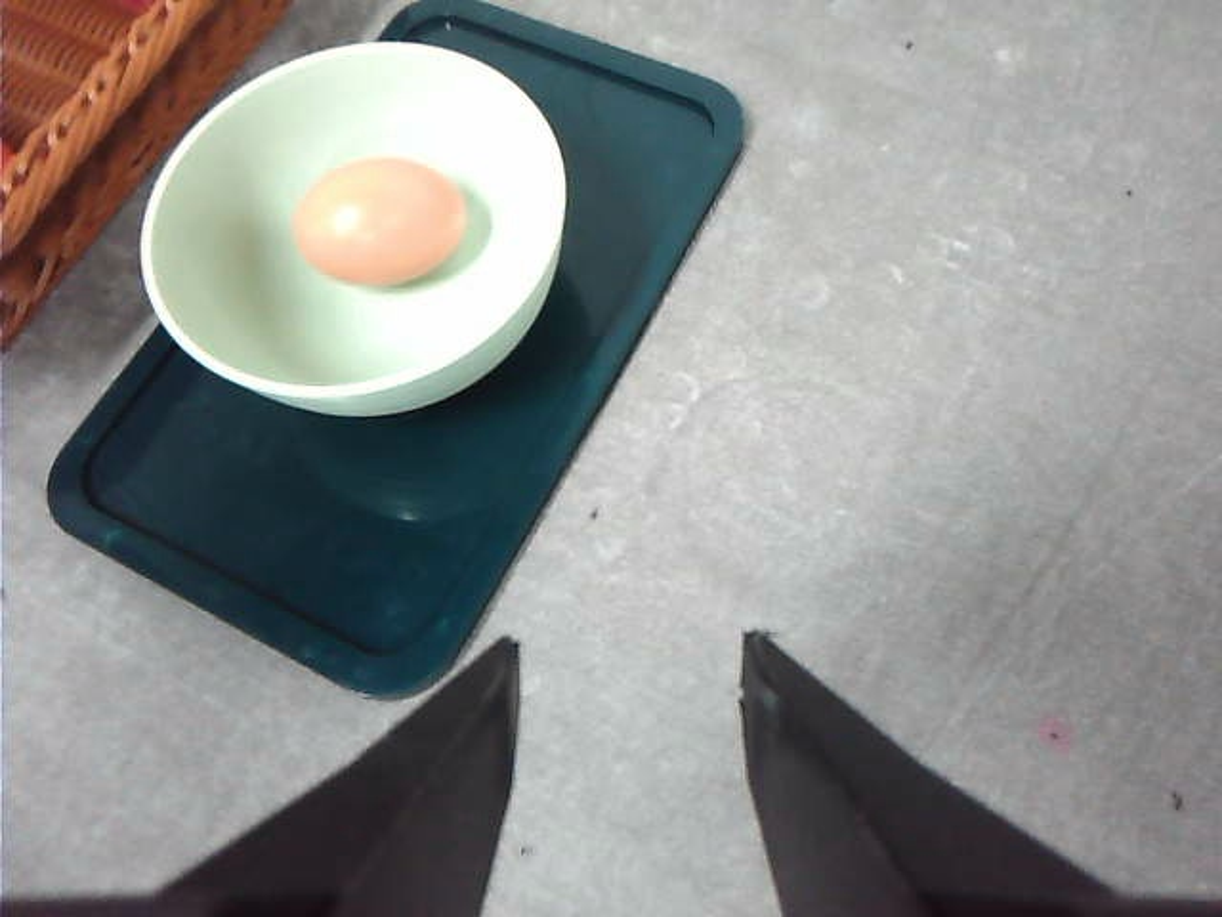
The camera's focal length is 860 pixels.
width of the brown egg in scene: 6.0 centimeters.
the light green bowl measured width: 12.9 centimeters.
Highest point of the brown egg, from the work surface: 3.8 centimeters.
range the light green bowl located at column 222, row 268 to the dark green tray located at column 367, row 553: 10.6 centimeters.
